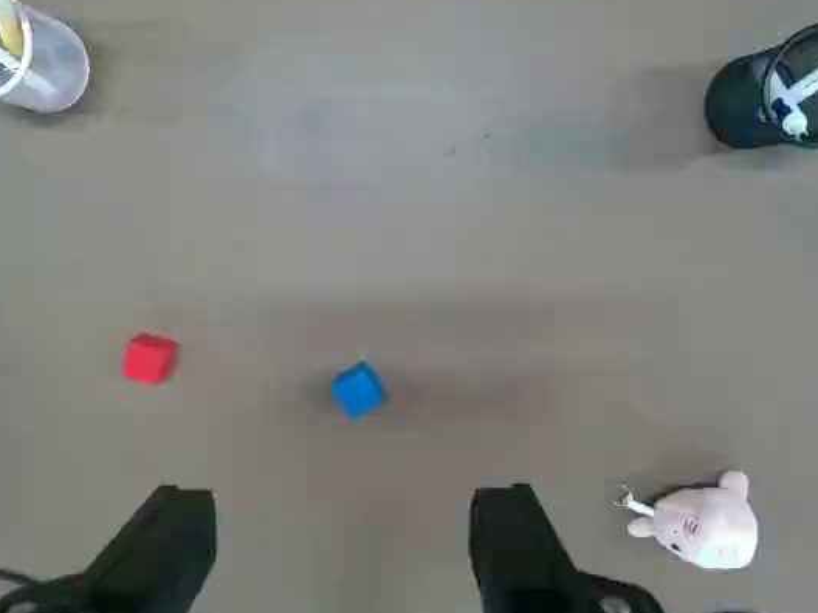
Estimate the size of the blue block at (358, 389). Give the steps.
Real span ≈ 4.3 cm
Edges: (339, 401), (379, 378)
Apparent span = √((379 - 339)² + (401 - 378)²) = 46 px
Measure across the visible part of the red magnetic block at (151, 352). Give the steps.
Real span ≈ 4.4 cm
Edges: (144, 381), (156, 336)
Apparent span = √((156 - 144)² + (381 - 336)²) = 47 px
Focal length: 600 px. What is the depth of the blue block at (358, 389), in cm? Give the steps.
Distance = focal length · real span / apparent span = 600 · 4.3 / 46 = 56.1 cm
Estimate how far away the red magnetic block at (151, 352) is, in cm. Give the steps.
Distance = focal length · real span / apparent span = 600 · 4.4 / 47 = 56.2 cm
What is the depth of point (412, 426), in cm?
60.2
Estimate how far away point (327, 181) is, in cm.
55.9
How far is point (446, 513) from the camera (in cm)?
61.9
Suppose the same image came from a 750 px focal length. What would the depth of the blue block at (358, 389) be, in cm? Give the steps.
Distance = focal length · real span / apparent span = 750 · 4.3 / 46 = 70.1 cm
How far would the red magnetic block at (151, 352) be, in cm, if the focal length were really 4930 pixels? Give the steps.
Distance = focal length · real span / apparent span = 4930 · 4.4 / 47 = 461.5 cm
